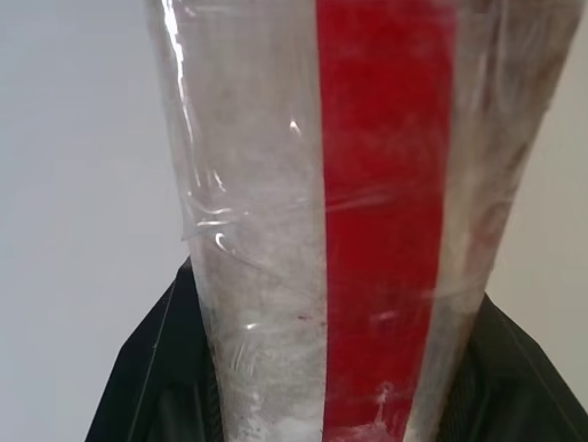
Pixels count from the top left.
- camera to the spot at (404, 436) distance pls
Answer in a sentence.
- It's about 71 millimeters away.
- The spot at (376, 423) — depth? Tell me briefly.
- Approximately 69 millimeters.
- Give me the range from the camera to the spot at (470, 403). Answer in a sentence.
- The camera is 65 millimeters from the spot at (470, 403).
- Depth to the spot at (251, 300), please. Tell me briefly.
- Maybe 66 millimeters.
